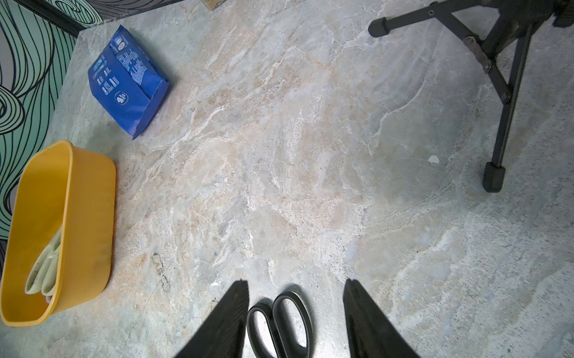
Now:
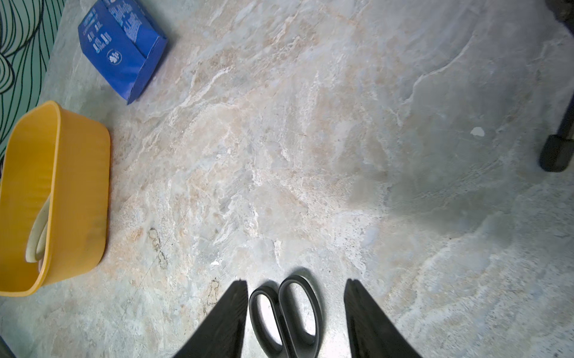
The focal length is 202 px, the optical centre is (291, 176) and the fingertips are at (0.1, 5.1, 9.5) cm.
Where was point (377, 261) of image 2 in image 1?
[357, 274]
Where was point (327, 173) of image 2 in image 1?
[312, 197]
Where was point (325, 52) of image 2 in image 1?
[306, 93]
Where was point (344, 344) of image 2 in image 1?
[333, 353]
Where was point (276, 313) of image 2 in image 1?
[271, 328]
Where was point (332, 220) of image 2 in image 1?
[318, 239]
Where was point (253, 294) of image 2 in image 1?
[250, 311]
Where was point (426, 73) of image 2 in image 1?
[390, 111]
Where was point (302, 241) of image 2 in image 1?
[292, 259]
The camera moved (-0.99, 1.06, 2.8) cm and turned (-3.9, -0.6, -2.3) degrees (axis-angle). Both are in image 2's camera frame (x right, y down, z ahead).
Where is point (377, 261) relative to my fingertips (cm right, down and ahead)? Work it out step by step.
Same point in image 1: (357, 274)
Lens distortion: small
Corrected for the turn = (357, 274) rotated by (3.9, 0.6, 2.3) degrees = (354, 260)
Shift in x = 354 − 377 = -23 px
Pixels from centre = 354 − 291 = 63 px
Depth = (focal length × move right − pixels from centre × move ahead) / shift = (202 × (-0.99) − 63 × 2.8) / (-23) = (-199.98 − 176.4) / (-23) = -376.38 / (-23) = 16.4 cm
Right of the camera ≈ 6.9 cm
Down from the camera ≈ 6.4 cm
From the fingertips = (right, down, depth) − fingertips = (6.9, 6.4, 16.4) − (0.1, 5.1, 9.5) = (6.8, 1.3, 6.9) cm
Would closing now pinch that exact spot? no
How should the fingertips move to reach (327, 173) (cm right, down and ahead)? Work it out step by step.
Same point in image 1: (312, 197)
Lens distortion: small
Corrected for the turn = (312, 197) rotated by (3.9, 0.6, 2.3) degrees = (313, 184)
Shift in x = 313 − 327 = -14 px
Pixels from centre = 313 − 291 = 22 px
Depth = (focal length × move right − pixels from centre × move ahead) / shift = (202 × (-0.99) − 22 × 2.8) / (-14) = (-199.98 − 61.6) / (-14) = -261.58 / (-14) = 18.7 cm
Right of the camera = (x − centre x) × depth / focal length = (327 − 291) × 18.7 / 202 = 3.3 cm
Down from the camera = (y − centre y) × depth / focal length = (173 − 176) × 18.7 / 202 = -0.3 cm
From the fingertips = (right, down, depth) − fingertips = (3.3, -0.3, 18.7) − (0.1, 5.1, 9.5) = (3.2, -5.4, 9.2) cm
Would closing now pinch that exact spot? no
